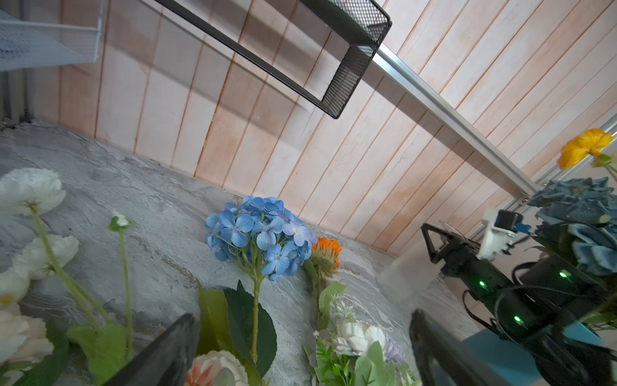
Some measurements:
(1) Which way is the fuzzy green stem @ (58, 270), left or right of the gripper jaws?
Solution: left
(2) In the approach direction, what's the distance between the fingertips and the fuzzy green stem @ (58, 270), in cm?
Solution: about 9.8 cm
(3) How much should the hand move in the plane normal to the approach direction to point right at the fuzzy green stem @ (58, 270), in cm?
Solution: left 23.1 cm / down 6.1 cm
